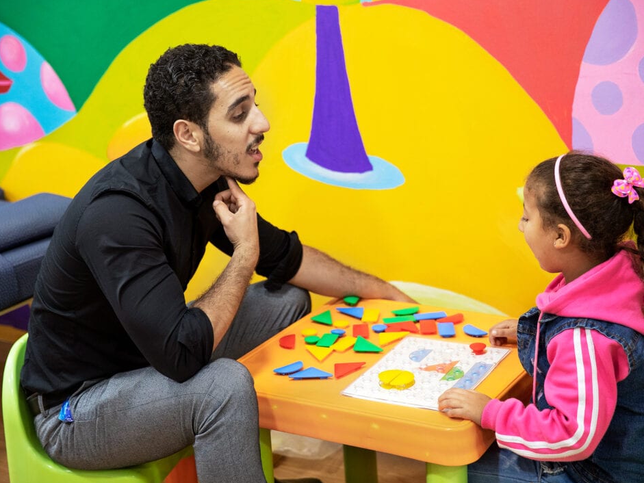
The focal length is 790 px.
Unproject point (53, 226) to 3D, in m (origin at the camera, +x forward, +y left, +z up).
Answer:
(2.48, 0.84, 0.05)

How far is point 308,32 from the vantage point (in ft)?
7.04

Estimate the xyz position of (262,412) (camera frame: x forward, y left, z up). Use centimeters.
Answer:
(154, 12, -33)

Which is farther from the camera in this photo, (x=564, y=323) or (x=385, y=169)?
(x=385, y=169)

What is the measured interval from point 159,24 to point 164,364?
1281mm

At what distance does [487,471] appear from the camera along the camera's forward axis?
143cm

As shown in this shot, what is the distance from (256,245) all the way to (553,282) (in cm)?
61

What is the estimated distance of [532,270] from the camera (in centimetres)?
199

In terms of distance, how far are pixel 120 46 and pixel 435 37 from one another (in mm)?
1051

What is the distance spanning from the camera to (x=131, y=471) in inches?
61.8

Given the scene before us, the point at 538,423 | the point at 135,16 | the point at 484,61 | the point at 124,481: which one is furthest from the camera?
the point at 135,16

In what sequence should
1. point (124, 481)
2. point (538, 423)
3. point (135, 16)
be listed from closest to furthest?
point (538, 423), point (124, 481), point (135, 16)

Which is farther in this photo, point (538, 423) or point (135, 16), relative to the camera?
point (135, 16)

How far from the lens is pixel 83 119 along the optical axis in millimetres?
2624

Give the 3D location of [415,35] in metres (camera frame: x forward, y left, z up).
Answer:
(1.99, -0.24, 0.52)

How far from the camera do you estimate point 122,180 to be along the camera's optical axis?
157 centimetres

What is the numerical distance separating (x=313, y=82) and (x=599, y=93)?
2.49ft

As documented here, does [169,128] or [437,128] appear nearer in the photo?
[169,128]

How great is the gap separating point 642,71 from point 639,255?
0.60 meters

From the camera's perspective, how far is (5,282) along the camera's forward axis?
2215 mm

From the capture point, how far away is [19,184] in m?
2.84

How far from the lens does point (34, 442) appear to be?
64.2 inches

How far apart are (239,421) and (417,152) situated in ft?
3.03
